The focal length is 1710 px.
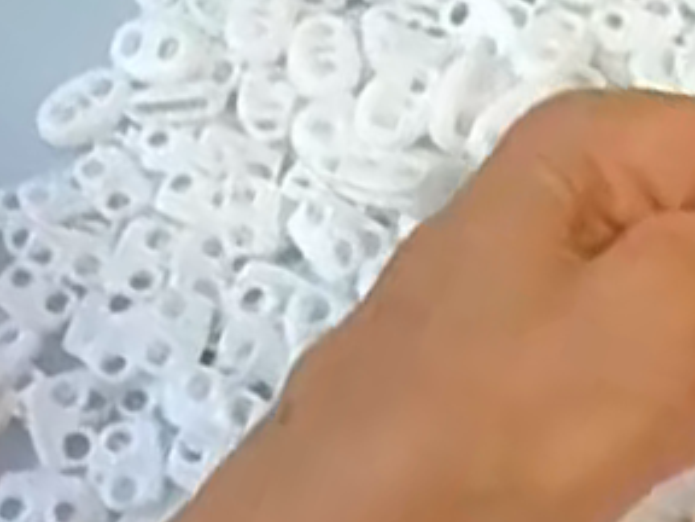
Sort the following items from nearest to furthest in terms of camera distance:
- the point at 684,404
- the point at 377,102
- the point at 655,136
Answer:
the point at 684,404 → the point at 655,136 → the point at 377,102

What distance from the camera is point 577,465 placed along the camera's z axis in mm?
230

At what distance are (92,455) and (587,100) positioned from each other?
0.122 meters

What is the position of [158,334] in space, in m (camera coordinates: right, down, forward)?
(-0.037, 0.014, 0.335)

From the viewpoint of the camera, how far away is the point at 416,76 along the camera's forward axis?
35.5 cm

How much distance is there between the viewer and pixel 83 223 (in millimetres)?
353

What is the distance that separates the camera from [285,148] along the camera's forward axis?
0.354 meters

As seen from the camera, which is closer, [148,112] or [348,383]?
[348,383]

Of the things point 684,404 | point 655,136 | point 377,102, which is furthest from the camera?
point 377,102

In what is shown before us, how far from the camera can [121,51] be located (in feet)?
1.215

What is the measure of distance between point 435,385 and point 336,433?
0.051ft

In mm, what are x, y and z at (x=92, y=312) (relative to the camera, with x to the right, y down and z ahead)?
(-51, 10, 343)

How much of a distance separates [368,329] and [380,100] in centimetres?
11.5

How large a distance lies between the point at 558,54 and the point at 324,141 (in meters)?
0.052

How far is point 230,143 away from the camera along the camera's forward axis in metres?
0.357

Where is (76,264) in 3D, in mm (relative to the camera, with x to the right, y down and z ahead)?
(-55, 1, 348)

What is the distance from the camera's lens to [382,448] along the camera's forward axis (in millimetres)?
233

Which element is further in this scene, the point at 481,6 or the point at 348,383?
the point at 481,6

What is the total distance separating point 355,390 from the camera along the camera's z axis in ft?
0.783

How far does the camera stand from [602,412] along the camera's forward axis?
9.02 inches

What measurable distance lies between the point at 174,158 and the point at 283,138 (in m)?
0.024
